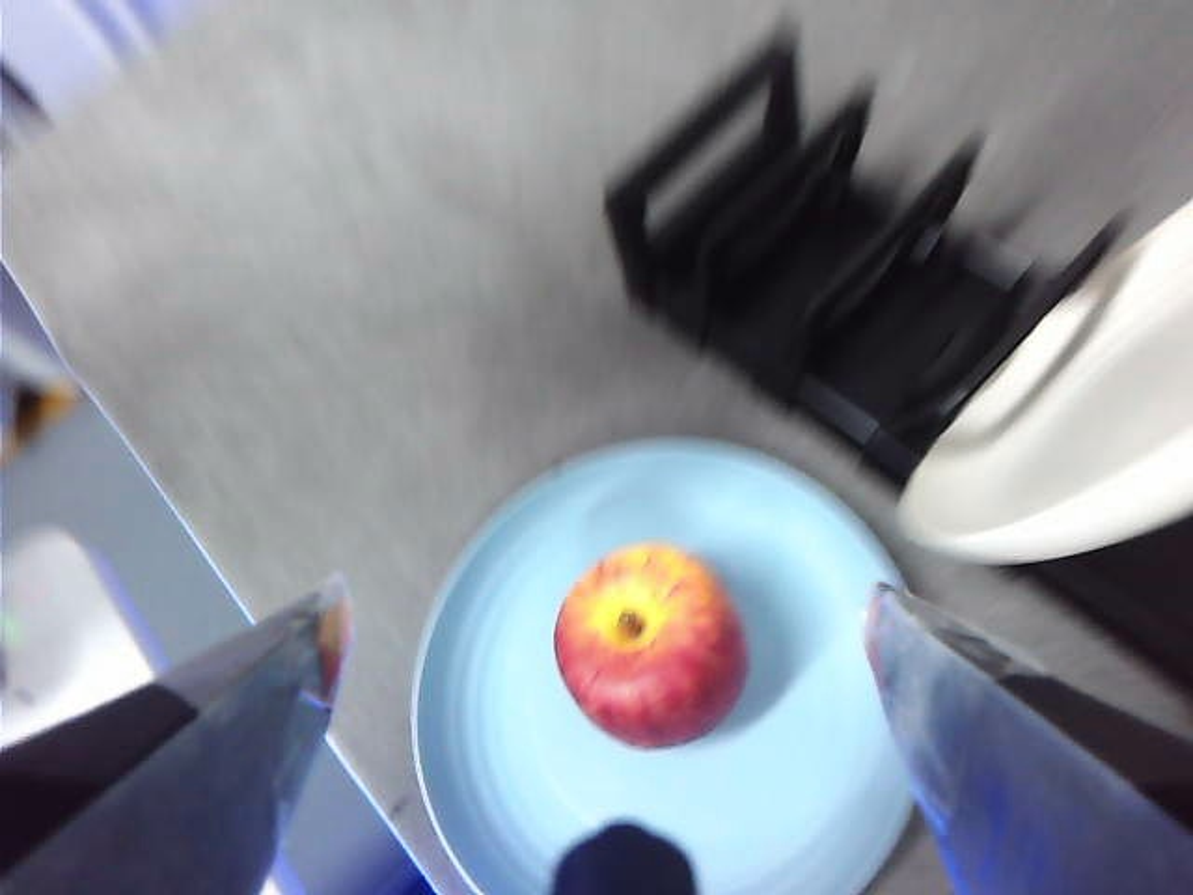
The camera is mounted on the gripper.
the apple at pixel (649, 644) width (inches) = 2.6
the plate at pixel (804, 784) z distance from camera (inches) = 12.7
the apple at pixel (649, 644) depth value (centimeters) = 28.9
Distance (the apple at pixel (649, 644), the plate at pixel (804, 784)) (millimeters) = 93
